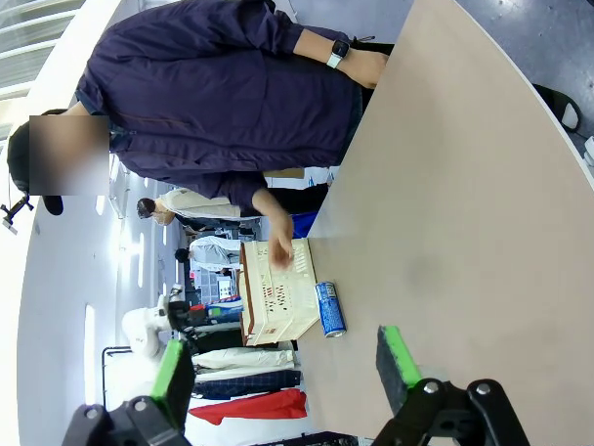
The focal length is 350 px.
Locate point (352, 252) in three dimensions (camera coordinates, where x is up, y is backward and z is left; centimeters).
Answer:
(-6.5, -75.7, -12.0)

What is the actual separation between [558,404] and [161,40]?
2.794ft

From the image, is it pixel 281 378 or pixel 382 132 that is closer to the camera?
pixel 382 132

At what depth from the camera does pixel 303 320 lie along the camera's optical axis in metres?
0.99

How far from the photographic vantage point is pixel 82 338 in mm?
3067

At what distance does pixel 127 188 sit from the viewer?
5.17 meters

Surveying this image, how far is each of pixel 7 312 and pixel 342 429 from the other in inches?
91.66

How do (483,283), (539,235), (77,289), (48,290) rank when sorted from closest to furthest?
(539,235)
(483,283)
(48,290)
(77,289)

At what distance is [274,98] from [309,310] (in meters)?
0.58

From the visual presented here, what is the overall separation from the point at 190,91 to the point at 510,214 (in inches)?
24.41

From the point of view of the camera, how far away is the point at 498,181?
1.122 feet

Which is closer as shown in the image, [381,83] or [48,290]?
[381,83]

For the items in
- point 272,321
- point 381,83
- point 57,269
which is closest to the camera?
point 381,83

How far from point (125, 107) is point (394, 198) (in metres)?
0.58

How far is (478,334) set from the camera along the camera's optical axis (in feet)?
1.24

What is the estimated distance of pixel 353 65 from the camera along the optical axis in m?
0.68

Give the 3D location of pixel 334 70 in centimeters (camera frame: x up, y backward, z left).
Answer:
(33.2, -71.8, -8.3)

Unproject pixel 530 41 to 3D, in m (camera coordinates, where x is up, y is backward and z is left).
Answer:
(0.654, -0.940, -0.839)

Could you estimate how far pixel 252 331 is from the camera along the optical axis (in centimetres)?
98.7

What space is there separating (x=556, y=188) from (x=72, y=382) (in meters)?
3.62

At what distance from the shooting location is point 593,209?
0.22m

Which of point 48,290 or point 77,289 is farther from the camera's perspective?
point 77,289

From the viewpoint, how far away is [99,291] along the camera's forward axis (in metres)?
3.86
